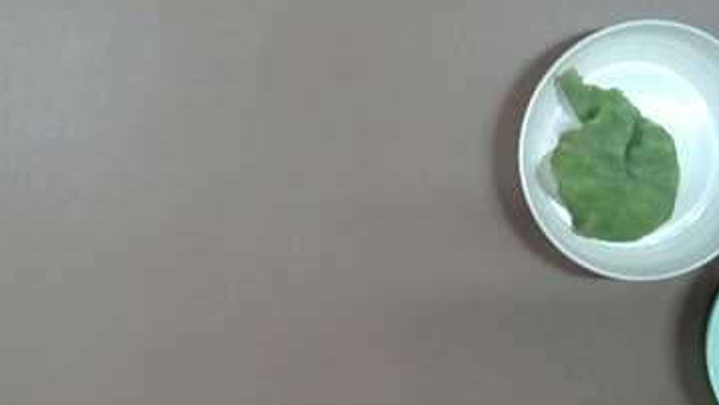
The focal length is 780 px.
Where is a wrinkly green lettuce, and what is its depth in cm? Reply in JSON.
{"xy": [617, 172], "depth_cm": 59.4}
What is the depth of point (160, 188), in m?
0.604
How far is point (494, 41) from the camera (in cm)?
60.5
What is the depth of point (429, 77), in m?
0.605
